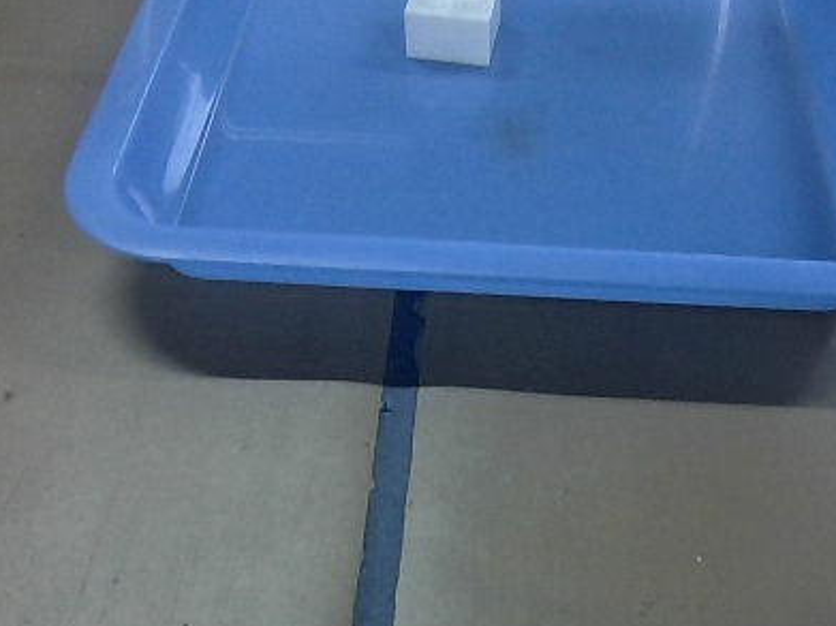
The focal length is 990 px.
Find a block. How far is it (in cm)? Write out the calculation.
Pixel: (452, 13)
Edges: (405, 7), (498, 17)
Size in the image = √((498 − 405)² + (17 − 7)²) = 94 px
Physical size ≈ 3.5 cm
Distance from the camera = focal length × physical size / size in the image = 990 × 3.5 / 94 = 36.9 cm
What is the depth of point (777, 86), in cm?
38.2
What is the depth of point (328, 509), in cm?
26.5
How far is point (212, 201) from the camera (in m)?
0.33
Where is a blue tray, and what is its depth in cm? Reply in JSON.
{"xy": [695, 127], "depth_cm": 36.6}
